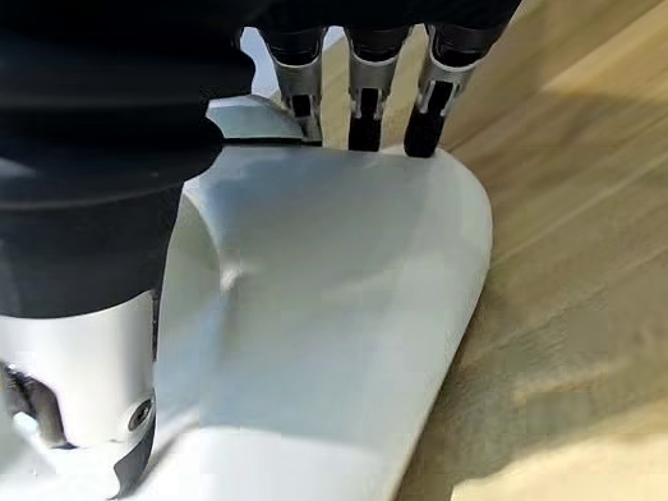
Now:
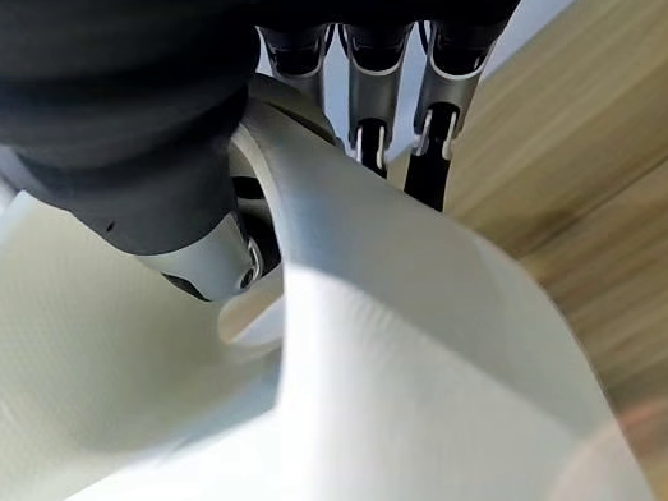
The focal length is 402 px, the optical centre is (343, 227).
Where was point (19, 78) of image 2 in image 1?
on the gripper
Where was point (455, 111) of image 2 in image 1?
on the gripper
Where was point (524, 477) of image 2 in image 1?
out of view
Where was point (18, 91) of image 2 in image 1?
on the gripper
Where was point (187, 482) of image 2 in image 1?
out of view
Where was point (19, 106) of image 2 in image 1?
on the gripper
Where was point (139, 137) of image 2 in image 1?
on the gripper
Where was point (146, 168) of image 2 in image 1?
on the gripper
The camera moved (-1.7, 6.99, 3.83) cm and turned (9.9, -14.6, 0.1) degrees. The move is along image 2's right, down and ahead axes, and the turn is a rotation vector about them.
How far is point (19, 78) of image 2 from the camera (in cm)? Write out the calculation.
Same point in image 1: it moves with the camera, so can't triangulate
Depth ≈ 4.7 cm
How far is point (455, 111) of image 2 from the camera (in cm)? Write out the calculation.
Same point in image 1: it moves with the camera, so can't triangulate
Depth ≈ 13.3 cm
